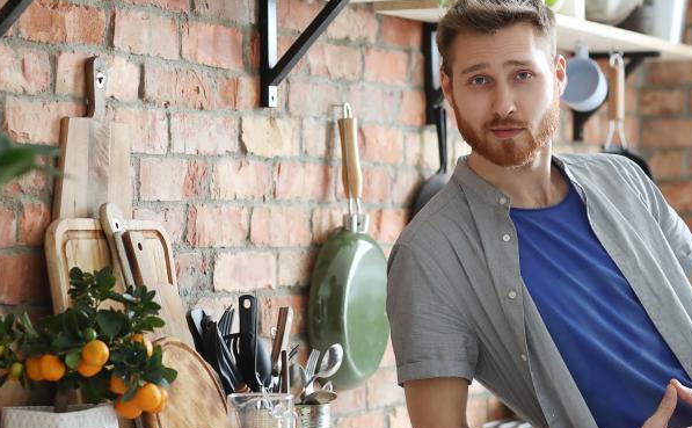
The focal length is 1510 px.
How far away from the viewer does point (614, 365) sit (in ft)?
7.52

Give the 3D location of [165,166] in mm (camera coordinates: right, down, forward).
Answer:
(-277, -73, 2309)

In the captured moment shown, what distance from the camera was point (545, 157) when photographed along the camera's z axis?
240cm

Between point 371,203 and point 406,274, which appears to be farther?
point 371,203

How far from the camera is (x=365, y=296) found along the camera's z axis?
2700mm

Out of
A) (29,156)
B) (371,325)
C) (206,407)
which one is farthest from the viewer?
(371,325)

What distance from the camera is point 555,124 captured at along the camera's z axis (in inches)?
93.7

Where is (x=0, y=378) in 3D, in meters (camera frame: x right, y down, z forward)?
(-0.44, 0.21, 1.93)

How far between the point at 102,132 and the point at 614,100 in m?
1.74

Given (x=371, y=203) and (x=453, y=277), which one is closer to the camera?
(x=453, y=277)

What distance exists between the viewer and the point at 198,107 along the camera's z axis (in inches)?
94.2

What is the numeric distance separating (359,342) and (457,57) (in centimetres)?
59

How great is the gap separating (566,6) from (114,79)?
1288 mm

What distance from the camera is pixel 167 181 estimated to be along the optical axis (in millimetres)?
2314

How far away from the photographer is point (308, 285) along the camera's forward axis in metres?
2.68

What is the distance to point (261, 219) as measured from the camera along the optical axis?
8.36 feet

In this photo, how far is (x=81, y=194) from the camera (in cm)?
212

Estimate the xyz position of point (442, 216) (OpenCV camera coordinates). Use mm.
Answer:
(150, 4, 2355)

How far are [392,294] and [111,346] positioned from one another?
53 cm

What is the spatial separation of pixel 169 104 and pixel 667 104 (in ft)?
6.66

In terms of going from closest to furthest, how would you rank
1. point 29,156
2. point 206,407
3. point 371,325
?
point 29,156 → point 206,407 → point 371,325

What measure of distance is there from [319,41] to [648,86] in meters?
1.58

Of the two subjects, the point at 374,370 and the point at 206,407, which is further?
the point at 374,370
